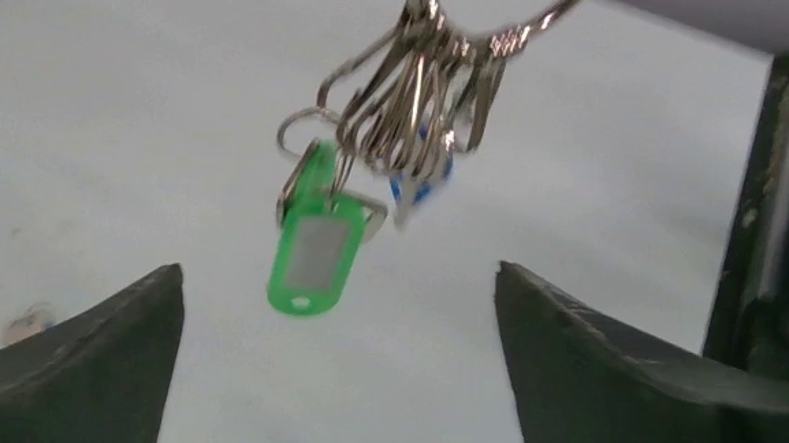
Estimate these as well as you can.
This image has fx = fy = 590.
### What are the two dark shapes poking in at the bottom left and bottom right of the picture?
They are the fingers of the gripper.

### Find the depth of the keys seen at (405, 103). Answer in a sentence.
The camera is separated from the keys seen at (405, 103) by 13.5 cm.

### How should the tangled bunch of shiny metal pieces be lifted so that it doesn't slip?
Hold it firmly and lift slowly

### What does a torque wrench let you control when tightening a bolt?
How much turning force is applied

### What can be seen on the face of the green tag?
It has a plain grey rectangular panel in a green frame.

### Say whether the arm needs to shift left or right to align with the keys seen at (405, 103). Answer in a sentence.
To bring the tool in line with the keys seen at (405, 103), nudge it right.

